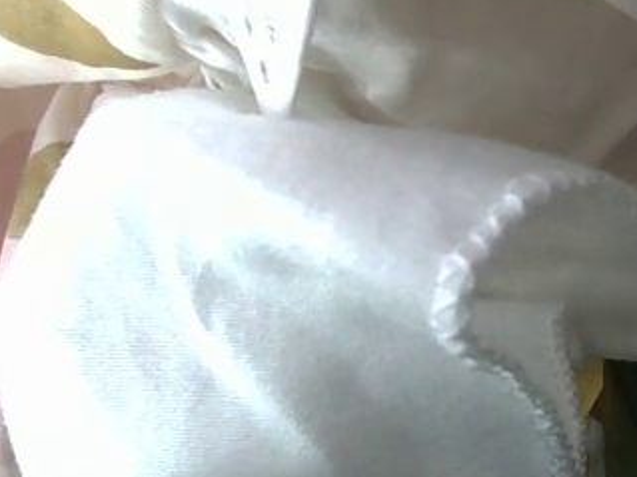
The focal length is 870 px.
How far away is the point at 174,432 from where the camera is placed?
0.260 feet

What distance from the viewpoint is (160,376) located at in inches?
3.12

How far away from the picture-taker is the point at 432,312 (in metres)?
0.065

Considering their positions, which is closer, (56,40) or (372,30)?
(372,30)

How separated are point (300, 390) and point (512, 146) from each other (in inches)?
1.08

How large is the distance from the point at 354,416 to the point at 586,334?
0.025 metres

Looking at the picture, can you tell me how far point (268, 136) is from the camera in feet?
0.251

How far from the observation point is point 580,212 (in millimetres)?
70

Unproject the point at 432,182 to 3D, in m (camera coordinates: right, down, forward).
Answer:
(0.009, -0.004, 0.068)

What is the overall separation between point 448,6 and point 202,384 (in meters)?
0.037

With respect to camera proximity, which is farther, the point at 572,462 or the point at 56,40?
the point at 56,40

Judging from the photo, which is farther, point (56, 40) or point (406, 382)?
point (56, 40)

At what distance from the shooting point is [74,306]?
86 millimetres

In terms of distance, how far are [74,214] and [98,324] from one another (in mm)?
11

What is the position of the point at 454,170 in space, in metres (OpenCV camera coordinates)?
(0.011, -0.005, 0.069)

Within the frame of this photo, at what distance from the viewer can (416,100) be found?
7.7 centimetres

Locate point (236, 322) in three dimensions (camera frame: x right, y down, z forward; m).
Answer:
(-0.006, 0.007, 0.073)

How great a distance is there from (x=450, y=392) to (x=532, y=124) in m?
0.027

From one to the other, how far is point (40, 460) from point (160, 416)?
0.021 m

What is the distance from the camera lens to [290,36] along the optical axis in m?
0.070

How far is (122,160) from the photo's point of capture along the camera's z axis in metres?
0.083
